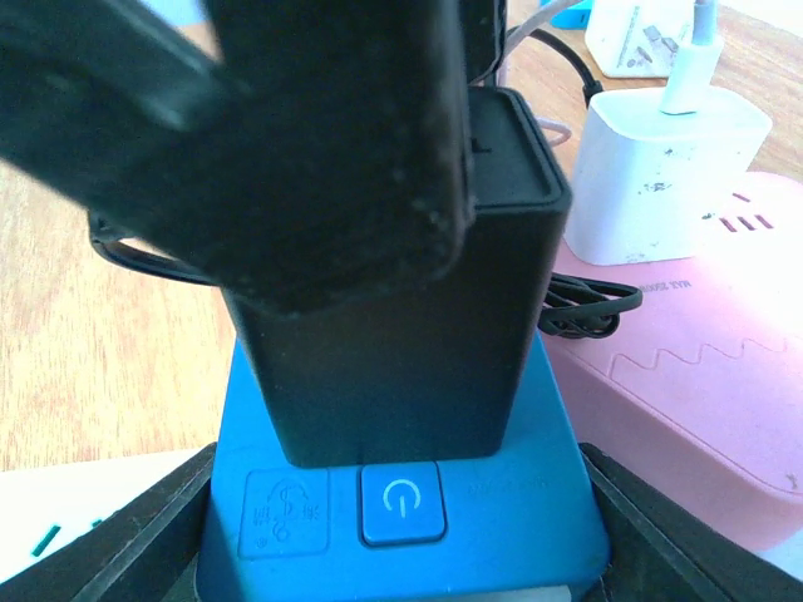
narrower than 2.4 cm, the power button at <403, 501>? Yes or no?
yes

What's the distance to the power button at <403, 501> from the camera position? Give it in cm.
approximately 7.2 cm

